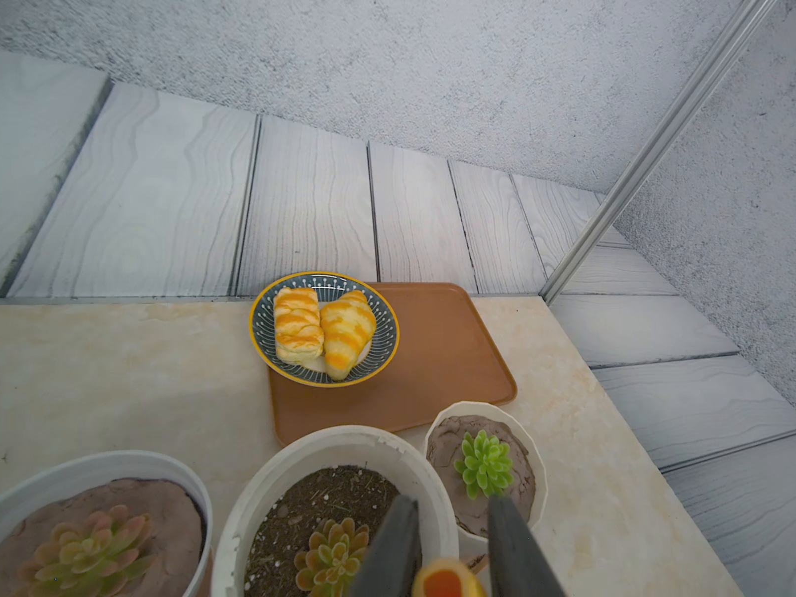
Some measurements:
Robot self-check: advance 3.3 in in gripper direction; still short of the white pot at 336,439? Yes.
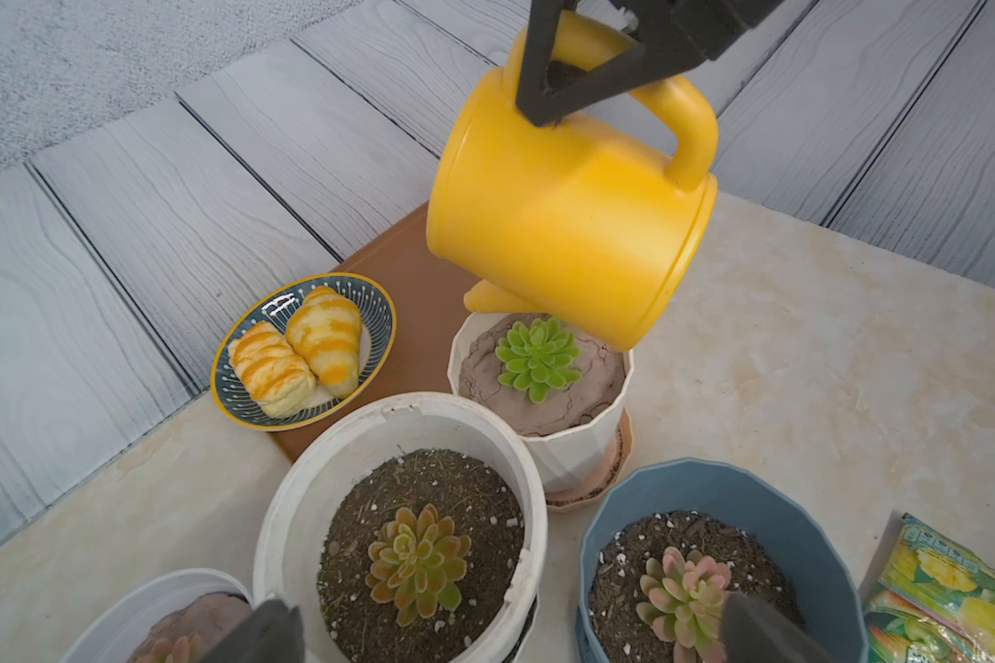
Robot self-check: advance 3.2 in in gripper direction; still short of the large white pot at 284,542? Yes.
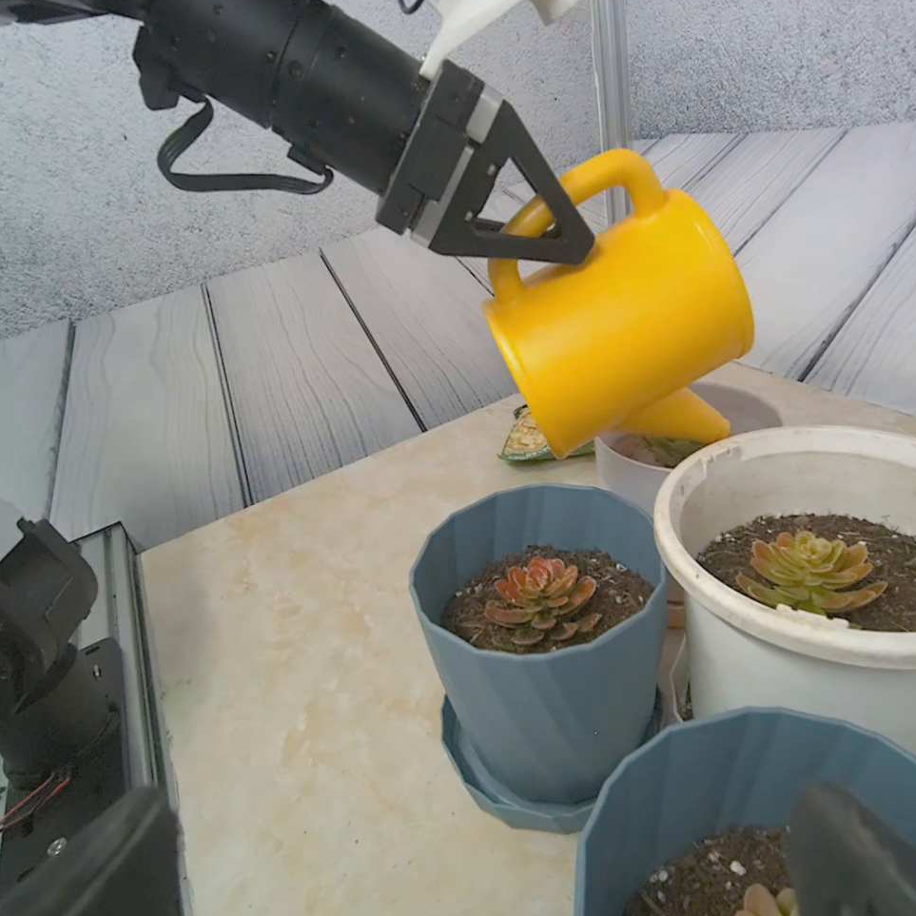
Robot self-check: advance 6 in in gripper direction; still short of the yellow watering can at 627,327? Yes.
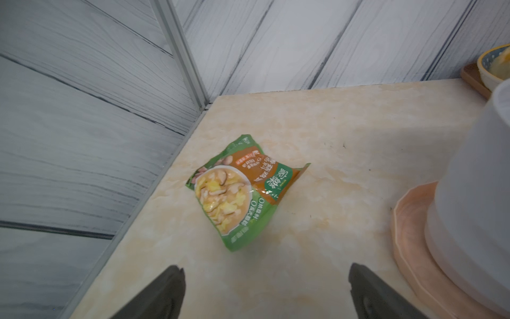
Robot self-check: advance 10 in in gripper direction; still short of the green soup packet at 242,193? No.
